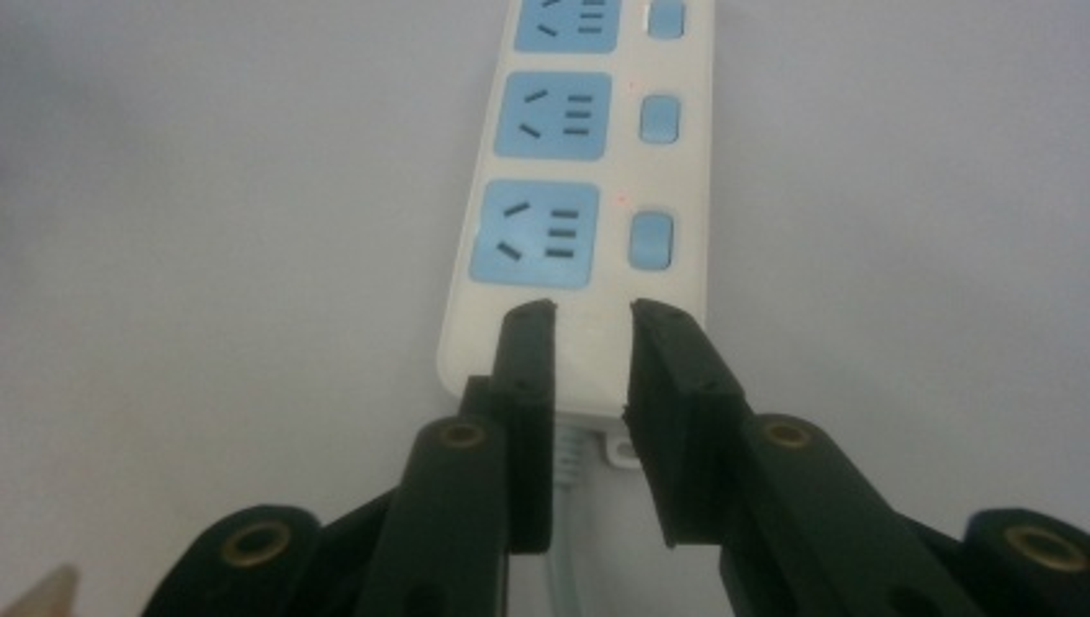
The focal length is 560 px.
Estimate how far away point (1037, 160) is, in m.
0.187
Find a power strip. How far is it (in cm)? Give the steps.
Location: (584, 230)
Edge pixels: (475, 179), (704, 225)
Apparent size = sqrt((704 - 475)^2 + (225 - 179)^2) = 234 px
True size ≈ 7.0 cm
Distance = focal length * true size / apparent size = 560 * 7.0 / 234 = 16.8 cm
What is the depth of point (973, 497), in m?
0.153
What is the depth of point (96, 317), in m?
0.200
